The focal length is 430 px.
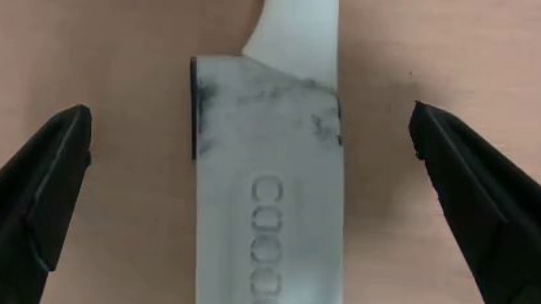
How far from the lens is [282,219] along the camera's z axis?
139 millimetres

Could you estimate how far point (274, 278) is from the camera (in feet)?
0.459

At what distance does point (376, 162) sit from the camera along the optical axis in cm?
16.0

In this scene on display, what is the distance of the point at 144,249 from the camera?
14.9 centimetres

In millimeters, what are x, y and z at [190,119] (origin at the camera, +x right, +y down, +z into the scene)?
(-29, -12, 152)

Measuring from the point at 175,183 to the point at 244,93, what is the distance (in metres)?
0.042

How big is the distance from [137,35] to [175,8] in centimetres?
1.7

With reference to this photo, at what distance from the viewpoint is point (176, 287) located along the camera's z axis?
0.150m

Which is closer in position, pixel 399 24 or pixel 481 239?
pixel 481 239

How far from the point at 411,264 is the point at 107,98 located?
0.124 metres

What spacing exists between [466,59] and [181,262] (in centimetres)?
12.8

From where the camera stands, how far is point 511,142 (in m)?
0.167

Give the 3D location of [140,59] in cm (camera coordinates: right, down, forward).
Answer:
(-4.8, -3.4, 15.1)

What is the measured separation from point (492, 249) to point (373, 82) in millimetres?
80

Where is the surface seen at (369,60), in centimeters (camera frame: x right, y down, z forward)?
(3.6, -3.4, 16.1)

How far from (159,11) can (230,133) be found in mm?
57

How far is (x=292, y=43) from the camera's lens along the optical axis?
14.0 centimetres

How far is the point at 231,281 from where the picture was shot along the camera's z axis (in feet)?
0.457

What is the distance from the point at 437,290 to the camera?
0.161 metres

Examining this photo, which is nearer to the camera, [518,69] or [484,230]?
[484,230]
